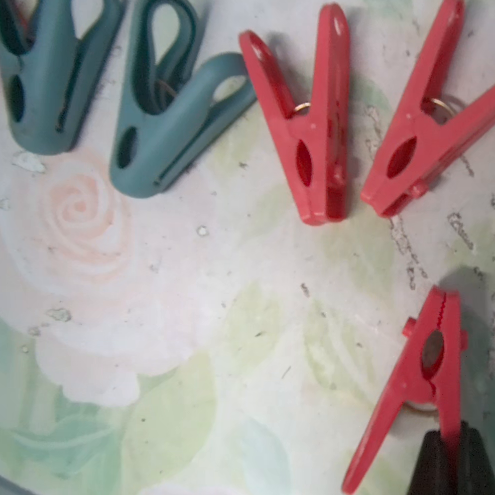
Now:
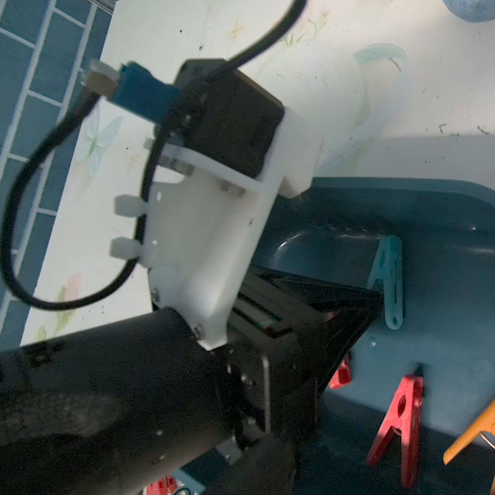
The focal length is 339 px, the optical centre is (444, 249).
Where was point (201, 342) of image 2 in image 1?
moved
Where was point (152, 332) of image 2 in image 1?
moved
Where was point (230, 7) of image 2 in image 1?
out of view
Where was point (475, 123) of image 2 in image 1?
out of view
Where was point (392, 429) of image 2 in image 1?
out of view
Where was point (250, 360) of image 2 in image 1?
moved
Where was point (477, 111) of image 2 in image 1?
out of view
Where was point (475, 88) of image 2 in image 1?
out of view
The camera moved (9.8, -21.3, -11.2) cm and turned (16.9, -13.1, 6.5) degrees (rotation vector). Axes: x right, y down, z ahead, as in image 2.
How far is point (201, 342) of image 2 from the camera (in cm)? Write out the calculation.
In image 1: it moved, so can't triangulate
Depth ≈ 13.4 cm
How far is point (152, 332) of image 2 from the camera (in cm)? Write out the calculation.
In image 1: it moved, so can't triangulate
Depth ≈ 13.1 cm
